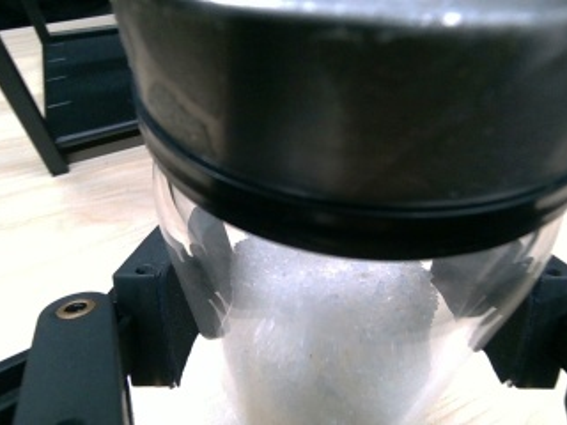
(1) In the actual world, the point at (20, 48) is how far from the point at (146, 163) in millimeters?
Solution: 269 millimetres
(2) Could you estimate how far the point at (119, 121) is from the camera in millimeters?
Solution: 270 millimetres
(3) Which would the camera see as farther away: the point at (52, 66) or the point at (20, 48)?
Solution: The point at (20, 48)
(4) At what distance from the camera does the point at (146, 163) appear in millimeters?
Solution: 253 millimetres
(5) In this image, which is closer: the point at (518, 335) or the point at (4, 252)?
Solution: The point at (518, 335)
(6) What's the length of the vector from the point at (66, 80) to the point at (52, 66) in millimeters?
Solution: 38 millimetres
(7) Distance of the point at (66, 80) from the lens in millimeters?
Solution: 321 millimetres
